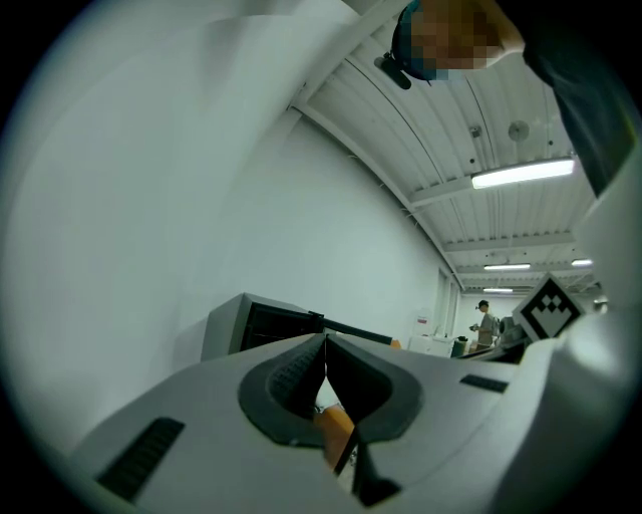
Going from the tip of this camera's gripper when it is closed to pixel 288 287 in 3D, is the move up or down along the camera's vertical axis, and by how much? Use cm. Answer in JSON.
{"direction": "down", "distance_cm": 17.1}

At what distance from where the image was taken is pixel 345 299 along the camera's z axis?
4.499 ft

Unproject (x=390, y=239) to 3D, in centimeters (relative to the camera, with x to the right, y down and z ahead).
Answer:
(94.3, -23.2, 196.5)

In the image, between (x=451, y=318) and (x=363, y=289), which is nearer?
(x=363, y=289)

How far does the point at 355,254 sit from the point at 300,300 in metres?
0.73

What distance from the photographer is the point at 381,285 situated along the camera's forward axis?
5.719 ft

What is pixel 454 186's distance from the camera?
61.26 inches

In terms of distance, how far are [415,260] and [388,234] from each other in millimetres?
973

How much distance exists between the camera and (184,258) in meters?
0.61

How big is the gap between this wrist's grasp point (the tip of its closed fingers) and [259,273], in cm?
93.3

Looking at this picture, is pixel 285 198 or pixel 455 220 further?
pixel 455 220

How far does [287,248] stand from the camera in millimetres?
1082

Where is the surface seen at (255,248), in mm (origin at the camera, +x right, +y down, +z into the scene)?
(-436, -51, 941)

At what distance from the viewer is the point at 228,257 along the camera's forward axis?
82.4 cm

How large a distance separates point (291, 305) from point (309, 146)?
146.2cm

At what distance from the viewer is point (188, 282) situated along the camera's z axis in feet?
2.11

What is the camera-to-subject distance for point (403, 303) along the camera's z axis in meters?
2.07

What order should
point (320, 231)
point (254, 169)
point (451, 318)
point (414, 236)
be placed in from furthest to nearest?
point (451, 318) → point (414, 236) → point (320, 231) → point (254, 169)

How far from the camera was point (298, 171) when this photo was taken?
3.936 ft

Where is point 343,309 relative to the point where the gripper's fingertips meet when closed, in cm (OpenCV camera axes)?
(19.1, 44.1, 123.5)

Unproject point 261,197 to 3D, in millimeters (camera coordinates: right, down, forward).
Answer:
(-430, -419, 991)

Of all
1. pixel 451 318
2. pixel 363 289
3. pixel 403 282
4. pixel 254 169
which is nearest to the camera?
pixel 254 169

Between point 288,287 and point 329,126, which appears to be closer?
point 288,287

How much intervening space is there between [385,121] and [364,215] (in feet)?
3.59

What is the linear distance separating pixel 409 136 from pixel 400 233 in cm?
135.2

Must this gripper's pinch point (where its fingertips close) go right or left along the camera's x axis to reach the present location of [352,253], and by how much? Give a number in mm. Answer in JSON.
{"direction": "right", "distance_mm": 297}

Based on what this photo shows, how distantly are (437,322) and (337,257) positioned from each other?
4.15 m
